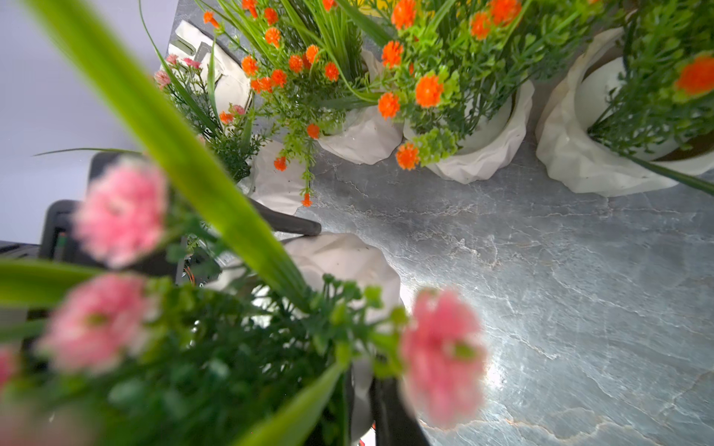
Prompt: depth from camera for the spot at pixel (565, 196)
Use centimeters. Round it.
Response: 21

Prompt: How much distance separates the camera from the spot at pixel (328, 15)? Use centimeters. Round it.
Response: 13

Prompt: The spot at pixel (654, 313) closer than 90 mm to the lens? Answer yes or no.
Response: No

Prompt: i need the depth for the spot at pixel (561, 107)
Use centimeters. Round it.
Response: 15

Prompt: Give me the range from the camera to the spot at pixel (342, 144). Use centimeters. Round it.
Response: 22

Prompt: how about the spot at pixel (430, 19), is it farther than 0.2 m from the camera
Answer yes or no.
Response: No

